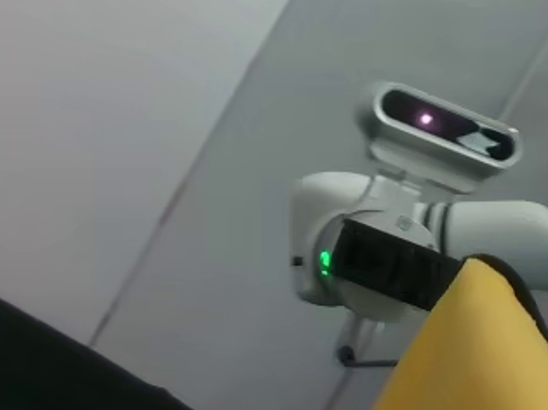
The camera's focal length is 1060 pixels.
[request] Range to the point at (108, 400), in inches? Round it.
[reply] Looks like 33 in.
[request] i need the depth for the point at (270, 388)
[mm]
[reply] The depth is 1511 mm.
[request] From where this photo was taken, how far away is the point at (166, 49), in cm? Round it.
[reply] I'd say 91 cm.
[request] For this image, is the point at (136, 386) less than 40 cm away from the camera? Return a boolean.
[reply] False
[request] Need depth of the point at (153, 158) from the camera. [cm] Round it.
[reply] The depth is 92 cm.
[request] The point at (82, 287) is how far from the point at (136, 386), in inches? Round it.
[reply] Around 5 in, point to point.
